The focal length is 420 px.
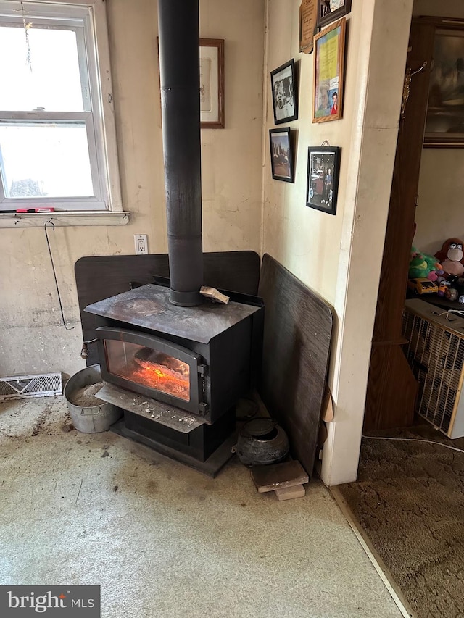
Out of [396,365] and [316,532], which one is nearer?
[316,532]

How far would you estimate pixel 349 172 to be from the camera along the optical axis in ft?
4.80

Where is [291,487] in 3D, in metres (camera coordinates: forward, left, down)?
(1.76, -0.25, 0.75)

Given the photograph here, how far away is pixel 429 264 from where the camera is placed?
2.36 m

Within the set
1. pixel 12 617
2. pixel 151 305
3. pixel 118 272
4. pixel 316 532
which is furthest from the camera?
pixel 118 272

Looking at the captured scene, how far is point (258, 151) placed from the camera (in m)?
2.37

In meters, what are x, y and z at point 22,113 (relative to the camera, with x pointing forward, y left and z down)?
(2.13, 1.07, -1.00)

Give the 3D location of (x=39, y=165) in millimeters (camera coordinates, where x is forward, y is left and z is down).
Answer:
(2240, 1033, -771)

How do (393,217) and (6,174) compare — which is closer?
(393,217)

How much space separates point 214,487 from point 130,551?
43cm

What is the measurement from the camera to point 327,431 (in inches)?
69.1

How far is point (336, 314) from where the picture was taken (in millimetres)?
1626

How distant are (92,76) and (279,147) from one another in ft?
3.36

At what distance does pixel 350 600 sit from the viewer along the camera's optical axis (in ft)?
4.39

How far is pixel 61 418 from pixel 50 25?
2.01 meters

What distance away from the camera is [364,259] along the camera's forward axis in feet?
4.96

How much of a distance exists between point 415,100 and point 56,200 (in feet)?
6.02

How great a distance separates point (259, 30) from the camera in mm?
2182

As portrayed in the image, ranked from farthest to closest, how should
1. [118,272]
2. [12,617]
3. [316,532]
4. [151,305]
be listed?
[118,272] → [151,305] → [316,532] → [12,617]

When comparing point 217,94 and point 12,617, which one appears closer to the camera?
point 12,617

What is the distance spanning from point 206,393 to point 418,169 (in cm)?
133

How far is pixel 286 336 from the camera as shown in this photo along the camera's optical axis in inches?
80.2

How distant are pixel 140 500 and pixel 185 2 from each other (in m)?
1.96
